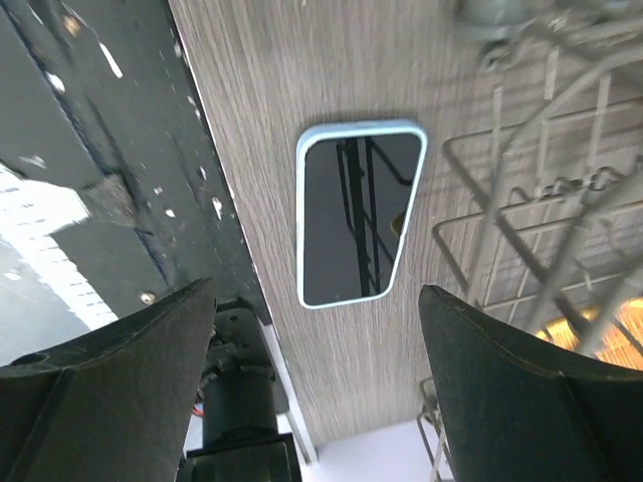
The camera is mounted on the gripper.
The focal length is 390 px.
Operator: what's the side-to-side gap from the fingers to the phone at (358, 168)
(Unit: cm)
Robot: right 2.3
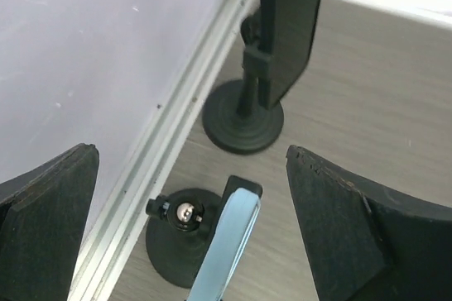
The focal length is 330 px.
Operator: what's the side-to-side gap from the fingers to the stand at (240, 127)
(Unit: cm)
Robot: right 6.0
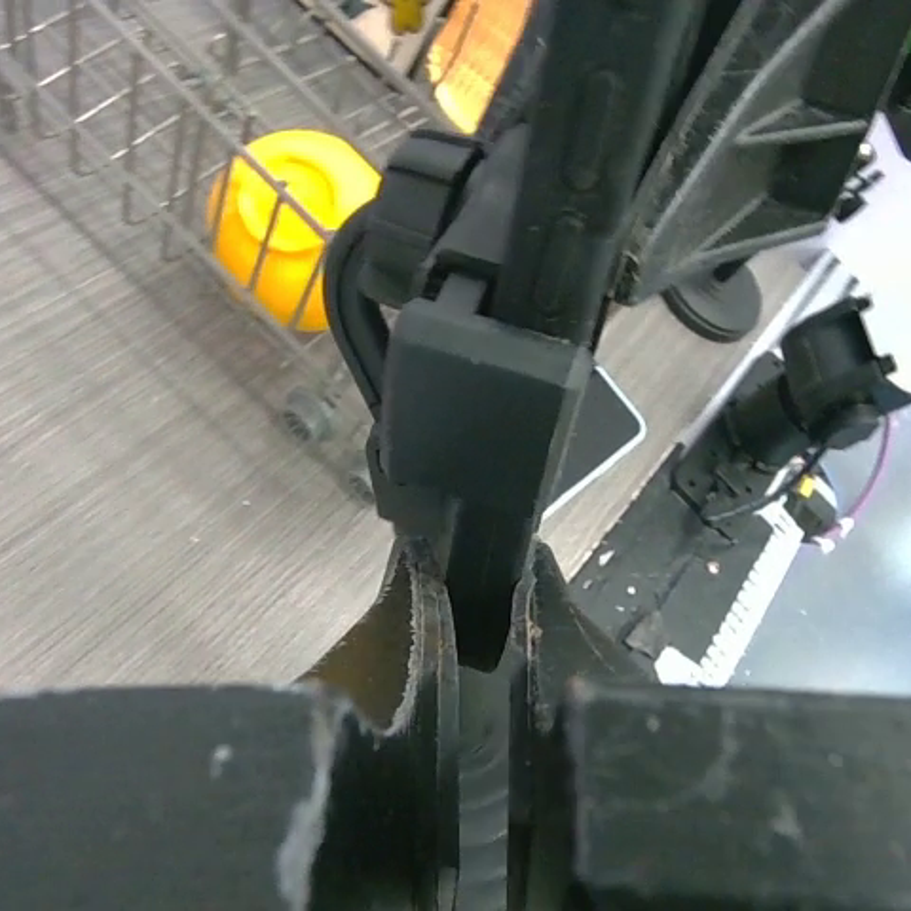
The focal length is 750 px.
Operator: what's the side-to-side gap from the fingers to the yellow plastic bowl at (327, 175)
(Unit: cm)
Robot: left 7.9
